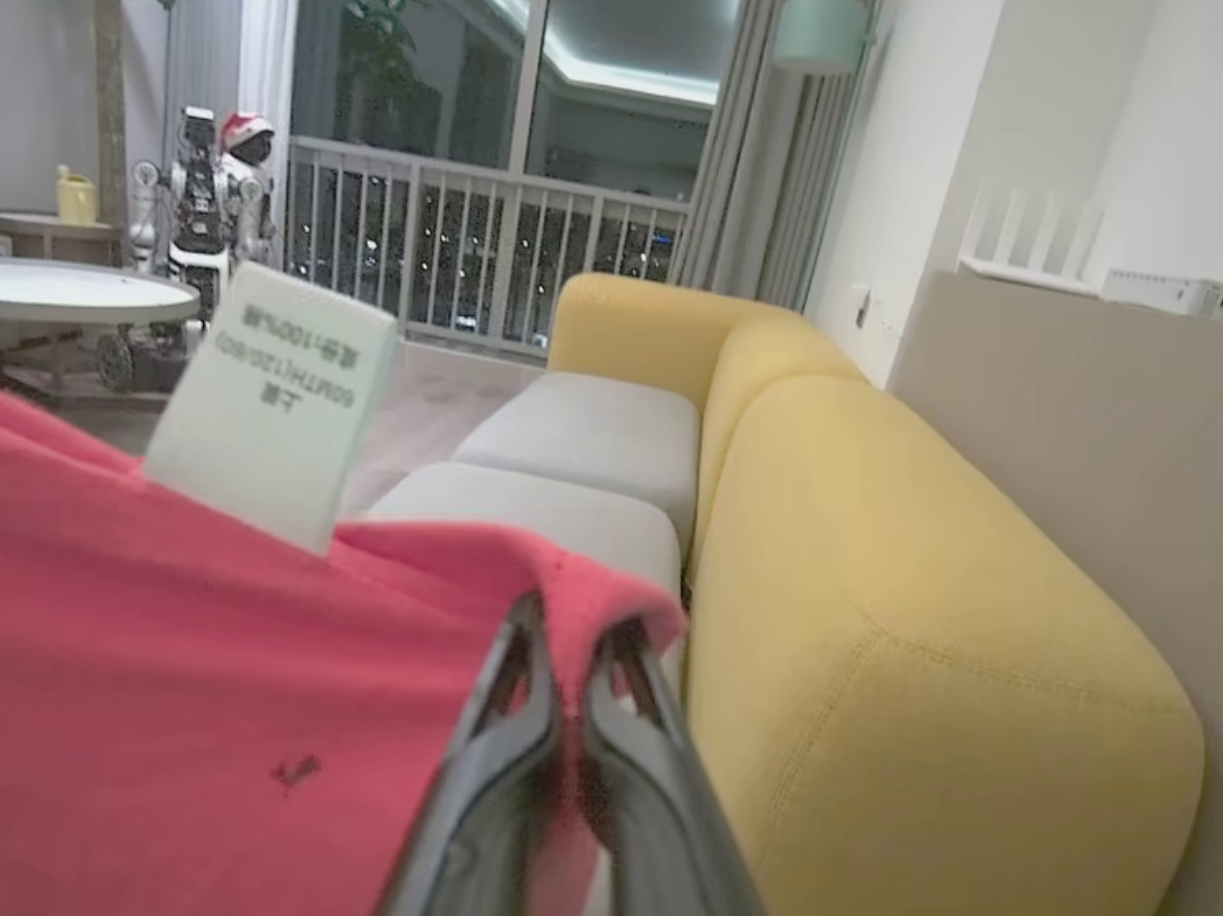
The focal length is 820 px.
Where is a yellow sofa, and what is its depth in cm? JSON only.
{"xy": [922, 707], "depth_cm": 54.3}
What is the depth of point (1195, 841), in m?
0.540
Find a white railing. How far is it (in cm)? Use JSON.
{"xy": [477, 236], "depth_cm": 389.7}
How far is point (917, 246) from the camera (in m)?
1.914
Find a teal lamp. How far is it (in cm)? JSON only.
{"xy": [821, 33], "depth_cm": 305.1}
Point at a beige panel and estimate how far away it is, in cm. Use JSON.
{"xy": [1152, 427], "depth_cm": 70.4}
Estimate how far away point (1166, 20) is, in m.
1.535
